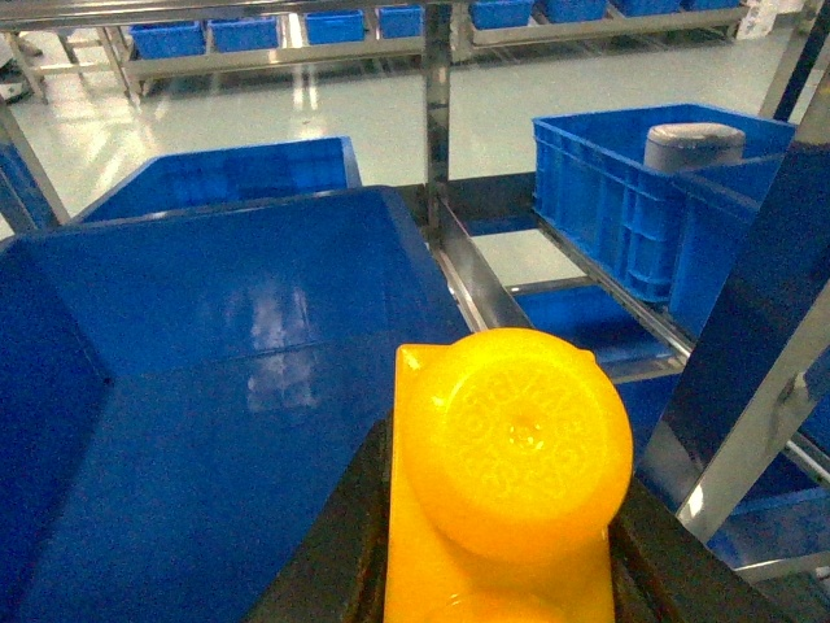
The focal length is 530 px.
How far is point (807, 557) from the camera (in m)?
0.377
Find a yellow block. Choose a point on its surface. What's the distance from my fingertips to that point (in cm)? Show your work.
Where the fingertips would meet: at (470, 442), depth: about 10.0 cm
Yellow block: at (511, 480), depth: about 6.3 cm
Forward = object depth - fingertip depth = 6.3 - 10.0 = -3.7 cm
Right of the fingertips: about 0.2 cm
Down from the fingertips: about -0.4 cm
Total distance = sqrt(forward^2 + right^2 + down^2) = sqrt((-3.7)^2 + 0.2^2 + (-0.4)^2) = 3.7 cm
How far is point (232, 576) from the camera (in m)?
0.377
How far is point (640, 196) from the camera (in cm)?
62.1
